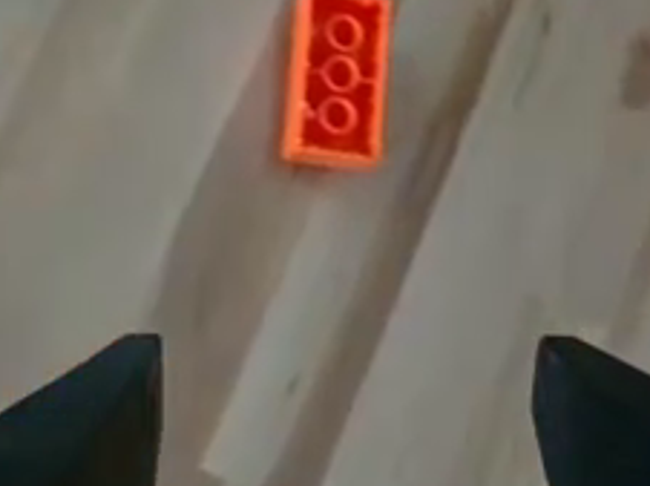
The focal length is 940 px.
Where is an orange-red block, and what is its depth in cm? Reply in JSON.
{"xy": [335, 73], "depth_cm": 35.1}
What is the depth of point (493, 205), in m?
0.374
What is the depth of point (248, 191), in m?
0.352
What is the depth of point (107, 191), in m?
0.339
